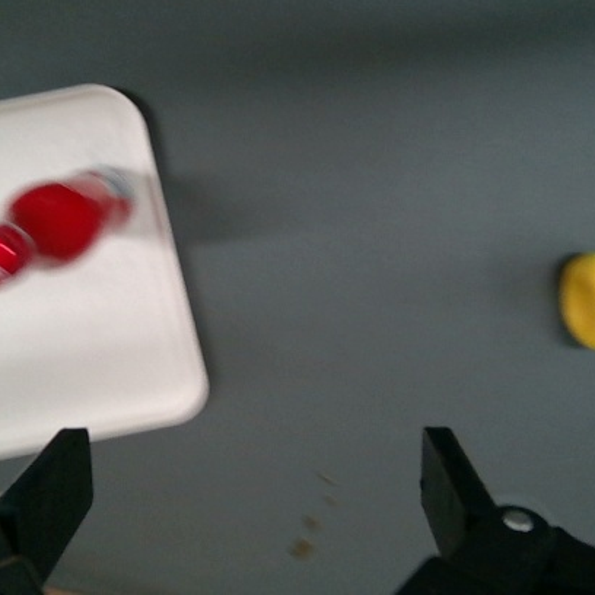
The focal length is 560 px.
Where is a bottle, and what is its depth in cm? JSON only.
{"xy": [56, 219], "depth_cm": 28.3}
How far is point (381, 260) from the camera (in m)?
0.444
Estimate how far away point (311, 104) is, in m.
0.415
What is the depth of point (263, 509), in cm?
48.4
